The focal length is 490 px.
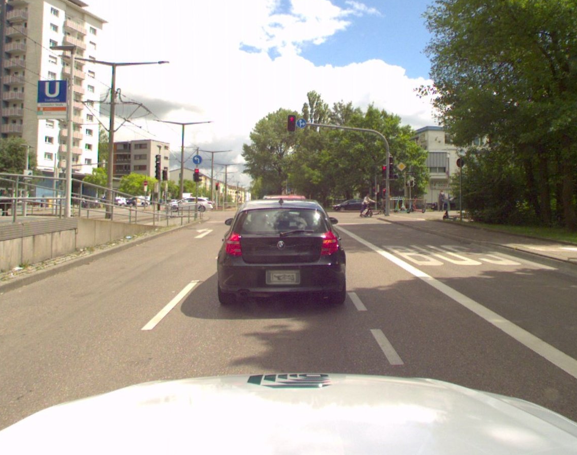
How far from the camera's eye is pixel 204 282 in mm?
8295

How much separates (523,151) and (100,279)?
18.2 metres

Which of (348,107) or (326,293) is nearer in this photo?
(326,293)

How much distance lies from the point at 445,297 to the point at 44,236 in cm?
786

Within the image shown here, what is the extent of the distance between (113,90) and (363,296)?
2707 cm

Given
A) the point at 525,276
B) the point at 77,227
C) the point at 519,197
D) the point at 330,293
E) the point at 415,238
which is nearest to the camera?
the point at 330,293

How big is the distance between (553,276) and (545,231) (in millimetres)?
8894

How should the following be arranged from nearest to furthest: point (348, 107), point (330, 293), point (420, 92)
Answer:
point (330, 293) → point (420, 92) → point (348, 107)

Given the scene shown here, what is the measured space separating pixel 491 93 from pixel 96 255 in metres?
12.1

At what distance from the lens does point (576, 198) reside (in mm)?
20402

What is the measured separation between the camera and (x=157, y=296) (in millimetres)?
7238

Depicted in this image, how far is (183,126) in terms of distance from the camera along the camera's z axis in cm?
5353

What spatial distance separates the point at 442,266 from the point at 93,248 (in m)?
8.17

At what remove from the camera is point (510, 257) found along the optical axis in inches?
448

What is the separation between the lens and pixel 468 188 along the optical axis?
23.4 meters

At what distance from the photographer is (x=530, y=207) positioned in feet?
71.9

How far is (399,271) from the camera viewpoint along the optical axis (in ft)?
30.5

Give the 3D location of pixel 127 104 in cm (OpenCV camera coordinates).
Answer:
(-994, -756, 2985)

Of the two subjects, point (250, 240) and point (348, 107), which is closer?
point (250, 240)

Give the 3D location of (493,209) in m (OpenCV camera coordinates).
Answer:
(8.88, -0.83, 21.60)

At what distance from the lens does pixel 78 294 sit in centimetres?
745

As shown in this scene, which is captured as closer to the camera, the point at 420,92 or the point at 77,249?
the point at 77,249

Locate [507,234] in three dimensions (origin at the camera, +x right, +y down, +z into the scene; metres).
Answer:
(7.10, 0.18, 16.20)
